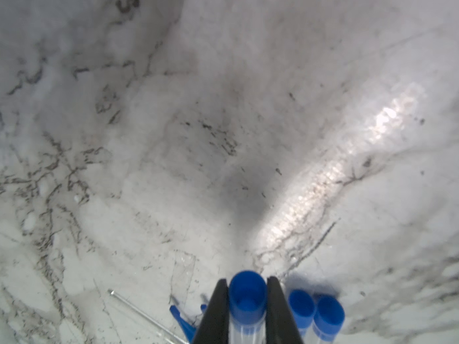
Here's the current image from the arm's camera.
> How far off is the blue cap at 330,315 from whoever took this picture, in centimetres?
12.0 centimetres
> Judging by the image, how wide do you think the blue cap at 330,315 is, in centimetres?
1.5 centimetres
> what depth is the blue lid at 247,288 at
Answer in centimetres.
8.6 centimetres
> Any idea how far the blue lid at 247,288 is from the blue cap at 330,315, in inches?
2.5 inches
